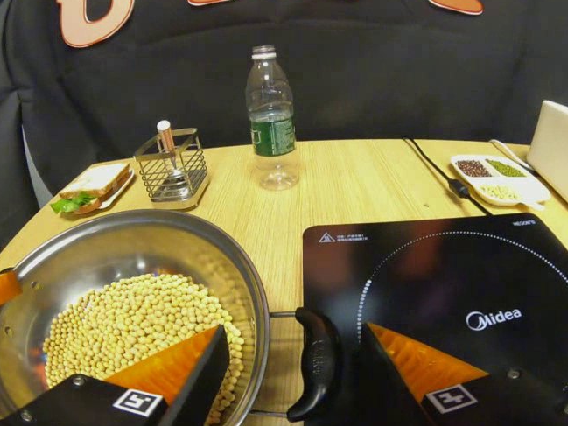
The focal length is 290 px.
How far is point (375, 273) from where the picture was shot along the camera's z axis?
0.694 ft

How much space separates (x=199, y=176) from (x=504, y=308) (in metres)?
0.45

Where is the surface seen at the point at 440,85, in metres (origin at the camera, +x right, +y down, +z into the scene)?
(0.385, -0.359, 0.544)

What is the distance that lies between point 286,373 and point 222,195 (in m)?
0.33

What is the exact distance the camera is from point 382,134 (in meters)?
0.64

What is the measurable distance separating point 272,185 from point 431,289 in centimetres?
30.4

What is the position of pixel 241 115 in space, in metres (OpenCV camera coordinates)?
(-0.101, -0.260, 0.622)

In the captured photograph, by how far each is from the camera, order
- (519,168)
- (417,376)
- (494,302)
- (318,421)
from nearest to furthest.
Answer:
(417,376)
(318,421)
(494,302)
(519,168)

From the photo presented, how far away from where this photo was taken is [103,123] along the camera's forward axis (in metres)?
0.64

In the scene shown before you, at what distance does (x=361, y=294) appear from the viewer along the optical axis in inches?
7.75

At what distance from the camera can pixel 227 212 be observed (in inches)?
15.95

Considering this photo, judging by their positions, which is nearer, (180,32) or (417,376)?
(417,376)

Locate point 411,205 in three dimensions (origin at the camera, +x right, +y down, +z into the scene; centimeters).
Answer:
(18.0, -1.2, 36.7)

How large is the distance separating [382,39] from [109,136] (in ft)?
2.52

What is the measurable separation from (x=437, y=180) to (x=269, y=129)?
0.936ft

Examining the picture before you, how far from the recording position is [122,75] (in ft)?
1.78

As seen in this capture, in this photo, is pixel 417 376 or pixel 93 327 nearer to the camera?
pixel 417 376

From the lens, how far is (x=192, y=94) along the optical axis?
58.8 cm

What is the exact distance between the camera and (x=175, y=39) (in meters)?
0.49

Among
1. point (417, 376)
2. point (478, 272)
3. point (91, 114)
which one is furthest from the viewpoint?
point (91, 114)

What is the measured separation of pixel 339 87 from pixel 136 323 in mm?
624

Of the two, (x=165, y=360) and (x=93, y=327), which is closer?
(x=165, y=360)

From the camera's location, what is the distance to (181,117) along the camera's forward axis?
626 mm
